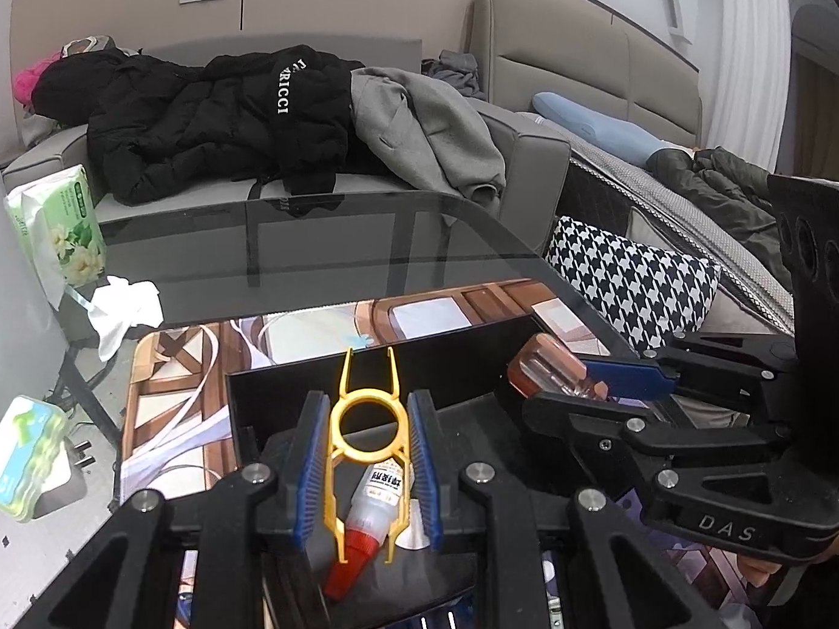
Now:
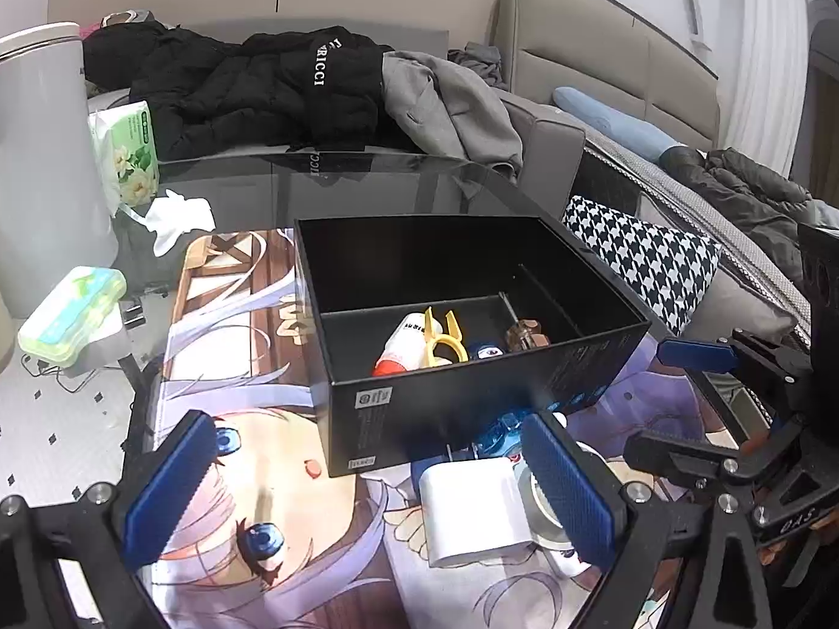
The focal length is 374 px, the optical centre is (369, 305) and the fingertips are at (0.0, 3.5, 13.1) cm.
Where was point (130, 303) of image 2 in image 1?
[78, 437]
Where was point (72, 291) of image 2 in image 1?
[14, 434]
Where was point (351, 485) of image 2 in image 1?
out of view
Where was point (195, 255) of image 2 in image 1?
[142, 362]
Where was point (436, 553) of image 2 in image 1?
out of view
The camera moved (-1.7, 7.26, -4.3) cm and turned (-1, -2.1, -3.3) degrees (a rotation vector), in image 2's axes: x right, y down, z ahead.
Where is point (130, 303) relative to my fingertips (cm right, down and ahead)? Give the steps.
Same point in image 1: (78, 437)
Lens distortion: too large to triangulate
Depth by eye ≈ 22.8 cm
Right of the camera ≈ -17.1 cm
Down from the camera ≈ -0.1 cm
Offset = (right, down, depth) - fingertips = (-17.1, -0.1, 22.8) - (0.0, 3.5, 13.1) = (-17.1, -3.6, 9.7) cm
Would the fingertips close on that exact spot? no
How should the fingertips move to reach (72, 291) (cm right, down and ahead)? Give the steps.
Same point in image 1: (14, 434)
Lens distortion: too large to triangulate
Depth by eye ≈ 18.9 cm
Right of the camera ≈ -19.7 cm
Down from the camera ≈ -0.9 cm
Offset = (right, down, depth) - fingertips = (-19.7, -0.9, 18.9) - (0.0, 3.5, 13.1) = (-19.7, -4.4, 5.8) cm
Would the fingertips close on that exact spot? no
